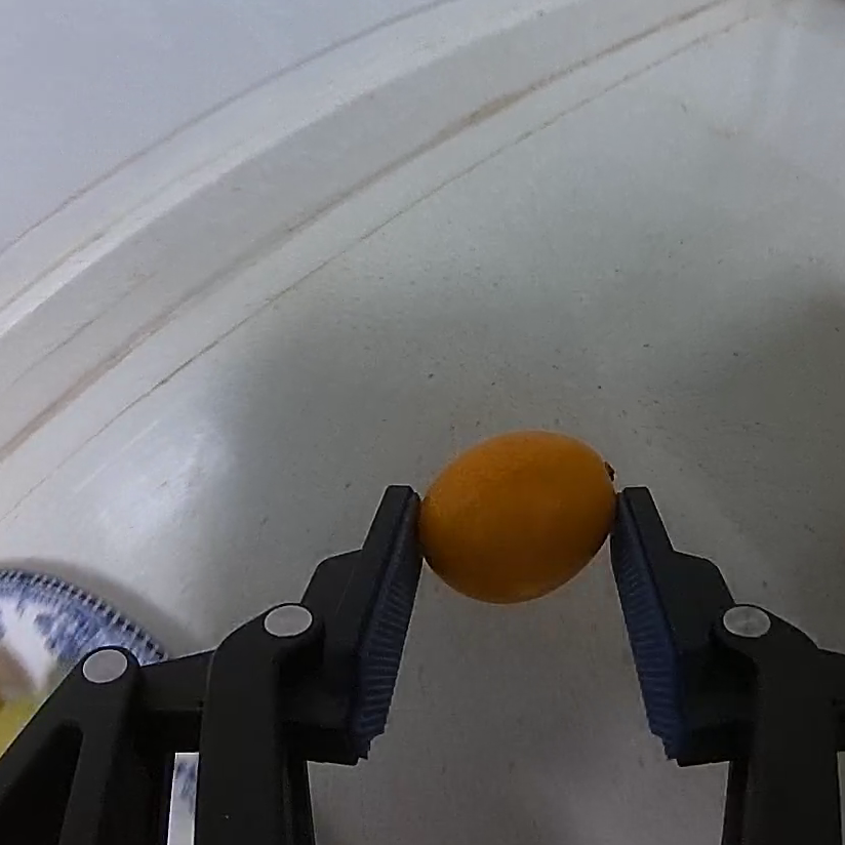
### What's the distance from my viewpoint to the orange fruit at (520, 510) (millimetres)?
Around 102 mm.

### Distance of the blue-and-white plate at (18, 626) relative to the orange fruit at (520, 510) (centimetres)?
About 16.6 cm, straight-line.

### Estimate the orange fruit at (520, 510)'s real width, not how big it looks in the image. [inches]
1.4 in, roughly.

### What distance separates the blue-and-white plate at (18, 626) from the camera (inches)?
Roughly 5.2 in from the viewpoint.

